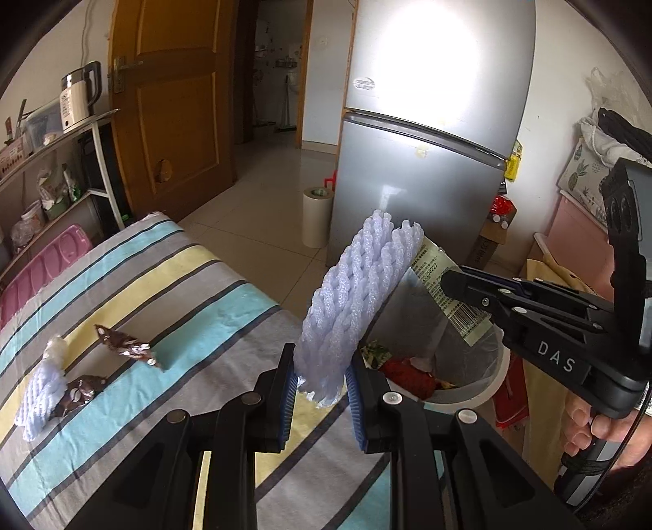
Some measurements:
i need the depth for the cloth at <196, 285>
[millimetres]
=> 242
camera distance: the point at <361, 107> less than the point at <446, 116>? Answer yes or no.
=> No
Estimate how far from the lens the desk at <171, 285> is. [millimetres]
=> 239
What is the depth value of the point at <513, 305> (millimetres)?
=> 102
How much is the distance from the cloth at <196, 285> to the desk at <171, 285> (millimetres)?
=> 31
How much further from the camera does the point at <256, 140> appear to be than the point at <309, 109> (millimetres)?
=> 534
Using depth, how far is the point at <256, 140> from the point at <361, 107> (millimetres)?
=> 2549
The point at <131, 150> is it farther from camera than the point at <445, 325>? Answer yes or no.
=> Yes
